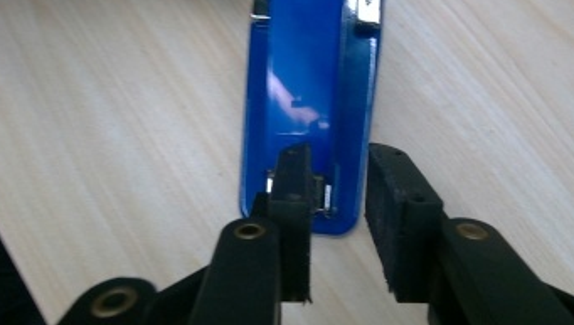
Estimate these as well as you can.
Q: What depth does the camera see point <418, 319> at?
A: Approx. 144 millimetres.
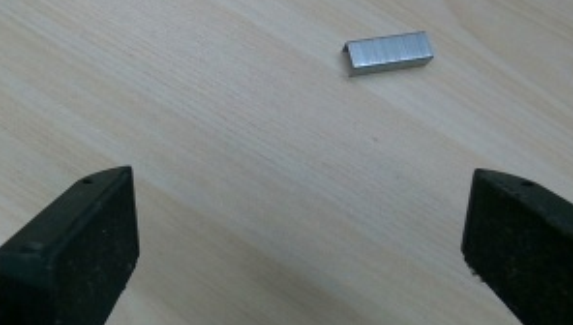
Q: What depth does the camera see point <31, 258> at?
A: Approx. 60 millimetres.
